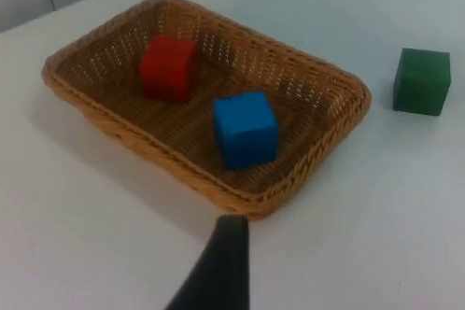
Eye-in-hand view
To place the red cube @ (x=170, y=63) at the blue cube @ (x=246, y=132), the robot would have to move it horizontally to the right in the image.
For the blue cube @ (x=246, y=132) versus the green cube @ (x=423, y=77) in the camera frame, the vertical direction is down.
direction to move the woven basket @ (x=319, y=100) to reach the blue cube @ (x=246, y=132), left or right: left
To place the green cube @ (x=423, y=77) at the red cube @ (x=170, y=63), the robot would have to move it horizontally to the left in the image.
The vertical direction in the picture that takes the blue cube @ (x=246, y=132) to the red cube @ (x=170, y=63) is up.
